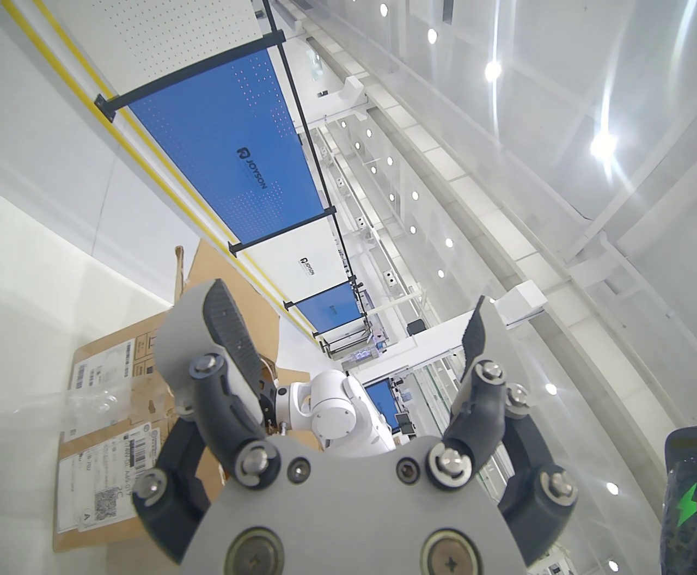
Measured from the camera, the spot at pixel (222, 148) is 190 centimeters away.
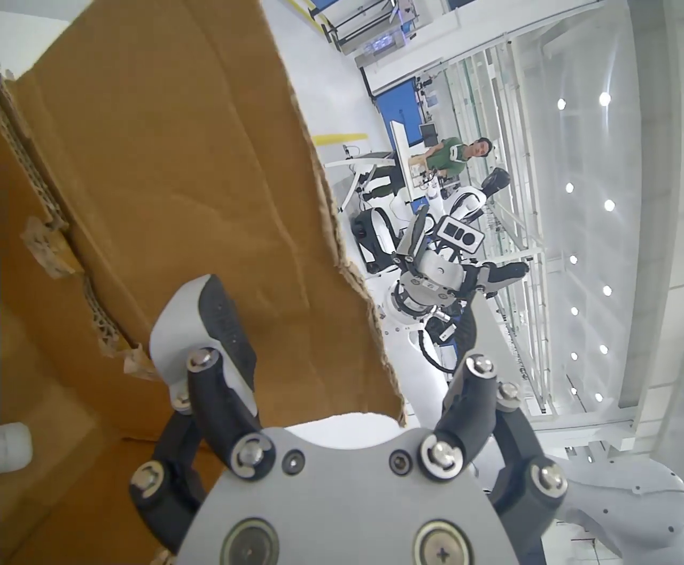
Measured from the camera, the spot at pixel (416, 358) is 40 centimeters away.
